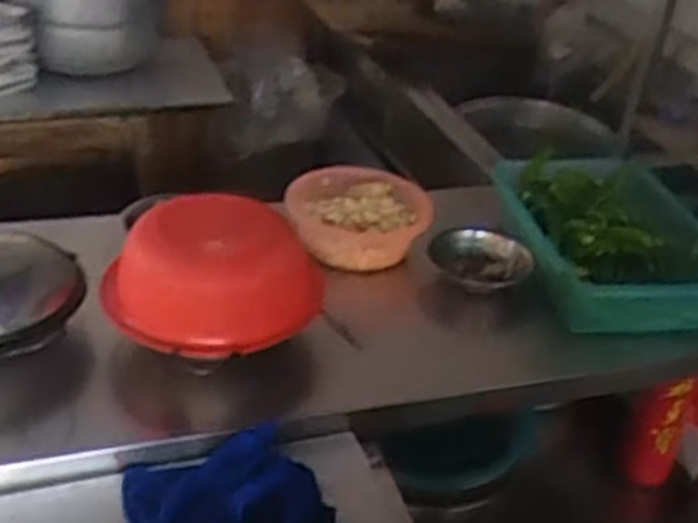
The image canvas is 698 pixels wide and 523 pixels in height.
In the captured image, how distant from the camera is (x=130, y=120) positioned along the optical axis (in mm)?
1686

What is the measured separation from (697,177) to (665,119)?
0.588 ft

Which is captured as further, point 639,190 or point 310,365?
point 639,190

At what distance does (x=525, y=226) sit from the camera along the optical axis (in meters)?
1.090

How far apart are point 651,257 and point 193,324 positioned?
1.921 ft

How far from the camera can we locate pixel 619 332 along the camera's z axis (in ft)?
3.508

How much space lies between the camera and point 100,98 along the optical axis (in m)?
1.630

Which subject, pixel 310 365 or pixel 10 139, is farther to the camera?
pixel 10 139

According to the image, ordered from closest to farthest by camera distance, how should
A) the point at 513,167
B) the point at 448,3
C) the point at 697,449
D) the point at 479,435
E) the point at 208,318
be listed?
the point at 208,318, the point at 479,435, the point at 513,167, the point at 697,449, the point at 448,3

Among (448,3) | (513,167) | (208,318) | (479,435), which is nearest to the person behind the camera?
(208,318)

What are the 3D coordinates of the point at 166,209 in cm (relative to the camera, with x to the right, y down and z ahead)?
(-19.9, -5.6, 95.1)

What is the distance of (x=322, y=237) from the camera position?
1.111m

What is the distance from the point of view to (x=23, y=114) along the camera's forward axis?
5.255ft

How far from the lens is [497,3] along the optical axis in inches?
64.85

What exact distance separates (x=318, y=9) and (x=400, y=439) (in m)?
0.901

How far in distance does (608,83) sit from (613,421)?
59.3cm

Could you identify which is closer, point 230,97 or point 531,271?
point 531,271

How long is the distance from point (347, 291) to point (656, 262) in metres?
0.398

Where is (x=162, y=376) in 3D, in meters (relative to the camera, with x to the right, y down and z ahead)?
(-0.209, 0.129, 0.979)

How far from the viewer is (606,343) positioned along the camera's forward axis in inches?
43.31

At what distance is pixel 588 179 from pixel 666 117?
14.9cm

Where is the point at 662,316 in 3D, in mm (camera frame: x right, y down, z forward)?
(384, 68, 1054)

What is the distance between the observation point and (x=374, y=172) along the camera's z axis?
1179 millimetres
